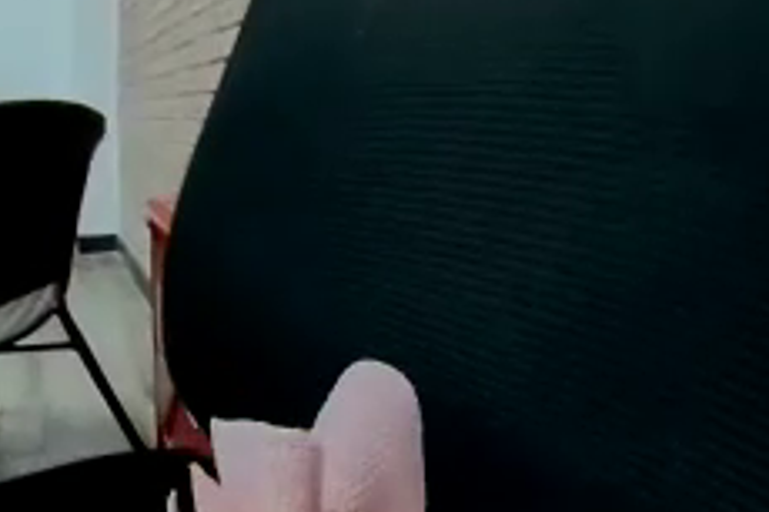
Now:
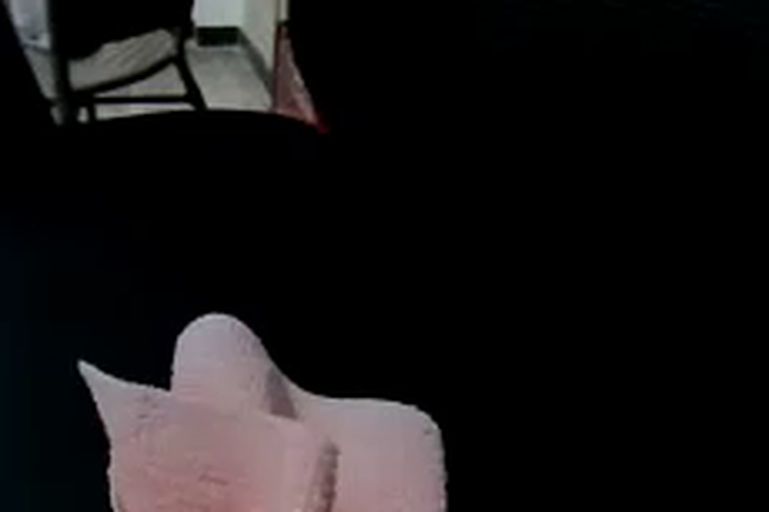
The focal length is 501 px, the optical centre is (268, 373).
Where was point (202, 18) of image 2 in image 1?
[81, 238]
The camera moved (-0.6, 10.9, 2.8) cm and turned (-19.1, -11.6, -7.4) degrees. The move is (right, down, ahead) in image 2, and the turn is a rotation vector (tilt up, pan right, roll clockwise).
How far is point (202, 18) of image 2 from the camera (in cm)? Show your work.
In image 1: (81, 238)
Lens distortion: too large to triangulate
Depth by eye ≈ 206.0 cm
